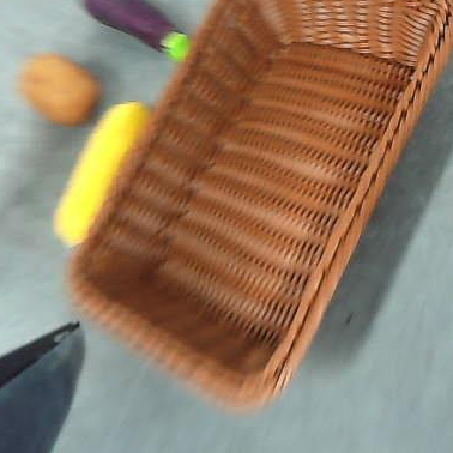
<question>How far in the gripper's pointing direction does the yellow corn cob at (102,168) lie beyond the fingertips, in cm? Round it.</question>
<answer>about 31 cm</answer>
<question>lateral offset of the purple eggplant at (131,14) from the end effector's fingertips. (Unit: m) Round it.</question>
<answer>left: 0.14 m</answer>
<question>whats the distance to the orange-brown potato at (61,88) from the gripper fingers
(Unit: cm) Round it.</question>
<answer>about 43 cm</answer>
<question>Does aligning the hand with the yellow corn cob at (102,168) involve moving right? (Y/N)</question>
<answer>N</answer>
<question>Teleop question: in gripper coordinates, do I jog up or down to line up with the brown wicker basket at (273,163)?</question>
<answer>down</answer>
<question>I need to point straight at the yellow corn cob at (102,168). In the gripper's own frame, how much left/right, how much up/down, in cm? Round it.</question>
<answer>left: 15 cm; down: 4 cm</answer>
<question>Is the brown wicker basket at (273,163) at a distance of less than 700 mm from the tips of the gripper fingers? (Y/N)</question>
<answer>Y</answer>
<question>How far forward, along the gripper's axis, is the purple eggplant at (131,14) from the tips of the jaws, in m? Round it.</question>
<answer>about 0.41 m</answer>
